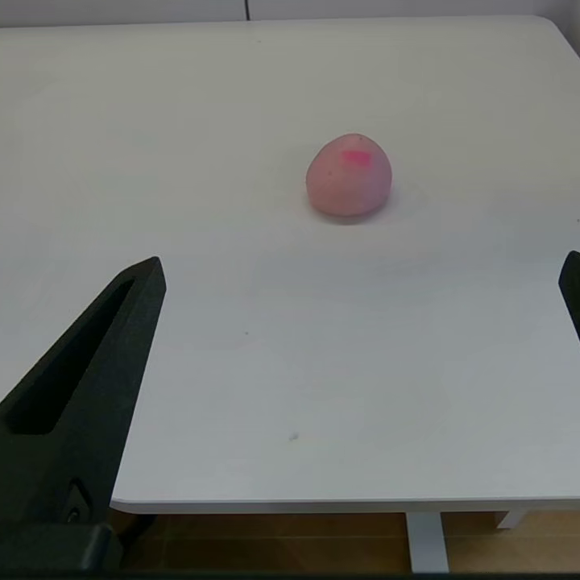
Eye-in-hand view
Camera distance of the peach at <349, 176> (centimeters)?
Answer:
About 35.9 cm.
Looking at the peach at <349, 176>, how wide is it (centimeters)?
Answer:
Around 6.2 cm, I'd say.
